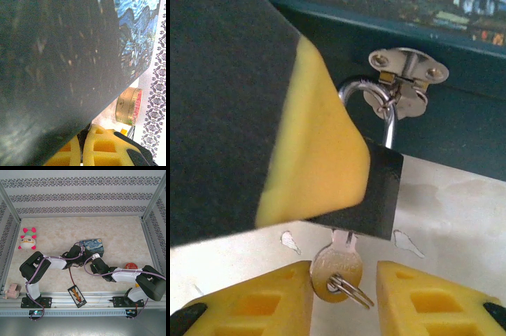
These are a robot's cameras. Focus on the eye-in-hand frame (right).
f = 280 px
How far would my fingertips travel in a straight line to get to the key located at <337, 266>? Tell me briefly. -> The key located at <337, 266> lies roughly 0.4in from the fingertips.
